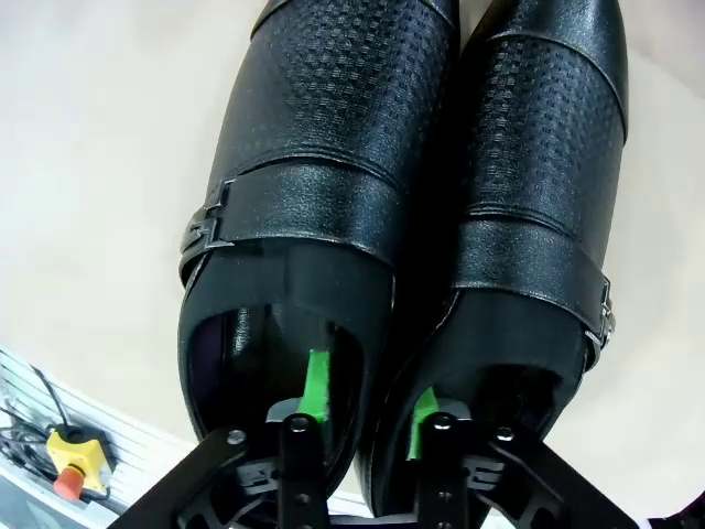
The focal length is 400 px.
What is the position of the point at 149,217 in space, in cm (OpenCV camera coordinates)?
(-10.9, -2.9, 19.3)

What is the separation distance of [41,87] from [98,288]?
133 millimetres

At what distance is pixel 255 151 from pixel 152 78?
0.368 ft

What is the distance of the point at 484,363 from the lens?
9.4 cm

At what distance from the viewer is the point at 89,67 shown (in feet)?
0.550

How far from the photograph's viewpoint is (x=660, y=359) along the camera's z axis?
0.198m

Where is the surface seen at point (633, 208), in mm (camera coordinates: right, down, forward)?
(147, -33, 172)

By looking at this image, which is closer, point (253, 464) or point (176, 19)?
point (253, 464)

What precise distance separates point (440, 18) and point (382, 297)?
0.323ft

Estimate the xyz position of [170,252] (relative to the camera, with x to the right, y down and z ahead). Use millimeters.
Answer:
(-98, -10, 198)

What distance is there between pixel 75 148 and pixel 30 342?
16.1 cm

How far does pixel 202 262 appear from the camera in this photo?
0.371ft

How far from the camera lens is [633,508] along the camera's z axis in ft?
0.808

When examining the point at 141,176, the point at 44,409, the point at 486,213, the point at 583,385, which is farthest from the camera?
the point at 44,409

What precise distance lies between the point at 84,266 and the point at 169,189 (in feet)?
0.270

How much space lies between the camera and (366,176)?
10.5cm

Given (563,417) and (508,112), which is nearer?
(508,112)

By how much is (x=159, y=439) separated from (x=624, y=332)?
495 mm

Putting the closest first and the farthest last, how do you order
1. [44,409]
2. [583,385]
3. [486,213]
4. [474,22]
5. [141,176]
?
1. [486,213]
2. [474,22]
3. [141,176]
4. [583,385]
5. [44,409]

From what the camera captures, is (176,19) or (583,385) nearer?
(176,19)

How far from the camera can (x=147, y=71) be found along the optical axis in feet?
0.551

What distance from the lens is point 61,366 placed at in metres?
0.236

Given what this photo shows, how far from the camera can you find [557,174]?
10.7cm
